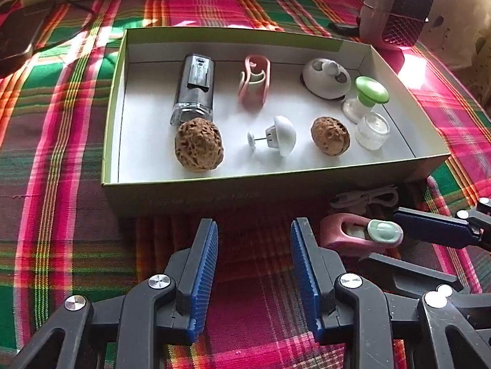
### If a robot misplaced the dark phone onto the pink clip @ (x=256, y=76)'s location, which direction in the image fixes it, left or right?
left

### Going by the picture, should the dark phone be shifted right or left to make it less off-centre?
right

